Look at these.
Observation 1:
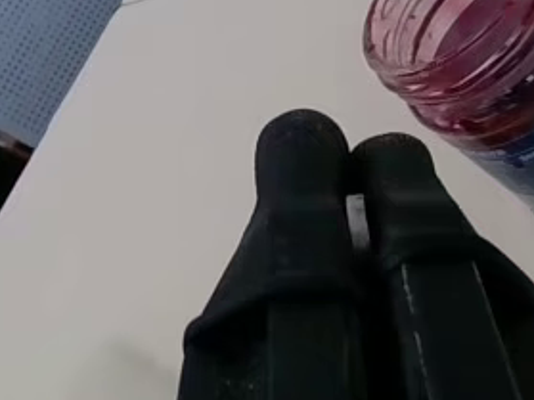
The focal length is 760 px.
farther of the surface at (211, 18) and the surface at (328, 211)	The surface at (211, 18)
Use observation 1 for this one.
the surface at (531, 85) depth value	159 mm
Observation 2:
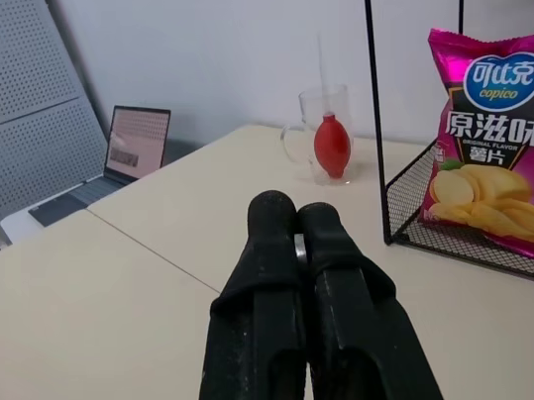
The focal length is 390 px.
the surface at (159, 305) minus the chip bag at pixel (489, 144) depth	78 mm
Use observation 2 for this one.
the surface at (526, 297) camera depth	313 mm
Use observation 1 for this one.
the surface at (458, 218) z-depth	78 mm
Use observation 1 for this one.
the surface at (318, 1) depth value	395 mm
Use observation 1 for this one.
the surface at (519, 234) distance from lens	227 mm
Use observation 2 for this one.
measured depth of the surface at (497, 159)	311 mm
